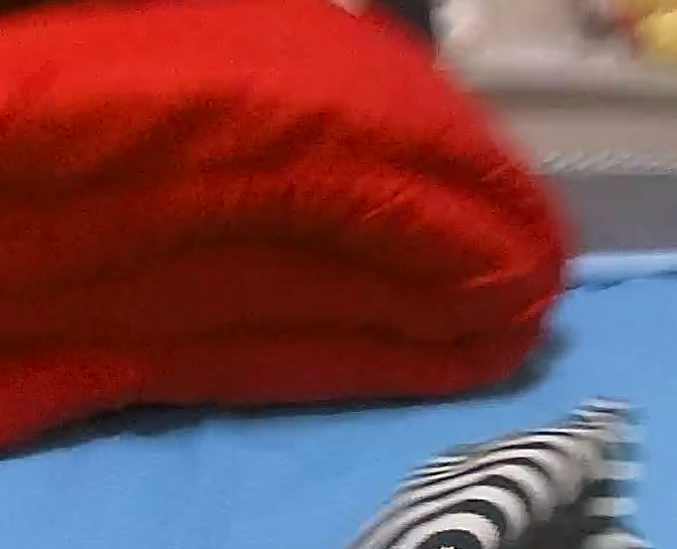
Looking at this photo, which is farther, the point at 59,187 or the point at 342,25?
the point at 342,25

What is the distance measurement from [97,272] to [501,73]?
0.65 meters

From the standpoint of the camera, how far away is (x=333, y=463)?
0.40 meters

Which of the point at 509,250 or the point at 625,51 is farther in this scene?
the point at 625,51

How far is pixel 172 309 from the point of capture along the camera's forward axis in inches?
14.93

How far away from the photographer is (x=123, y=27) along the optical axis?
36.0 cm

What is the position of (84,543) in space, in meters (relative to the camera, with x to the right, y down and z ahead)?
(-0.135, 0.132, 0.350)

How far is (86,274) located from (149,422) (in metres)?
0.14

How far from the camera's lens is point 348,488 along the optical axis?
381mm

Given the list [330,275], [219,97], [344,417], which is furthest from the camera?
[344,417]

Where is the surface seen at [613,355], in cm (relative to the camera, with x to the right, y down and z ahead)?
(19.2, 5.4, 49.2)

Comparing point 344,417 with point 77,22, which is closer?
point 77,22

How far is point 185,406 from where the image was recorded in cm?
46.5

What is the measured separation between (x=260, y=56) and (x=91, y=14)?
107mm

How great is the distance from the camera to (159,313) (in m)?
0.38

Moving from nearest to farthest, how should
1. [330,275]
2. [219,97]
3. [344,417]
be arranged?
[219,97] < [330,275] < [344,417]

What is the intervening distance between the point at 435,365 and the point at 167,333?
5.97 inches

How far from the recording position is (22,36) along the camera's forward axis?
13.90 inches

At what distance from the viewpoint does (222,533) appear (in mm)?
353

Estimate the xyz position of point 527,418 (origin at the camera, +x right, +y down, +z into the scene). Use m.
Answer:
(0.112, 0.085, 0.427)

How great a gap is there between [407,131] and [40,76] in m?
0.18

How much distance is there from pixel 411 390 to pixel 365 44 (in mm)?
202

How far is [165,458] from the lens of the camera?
1.366ft
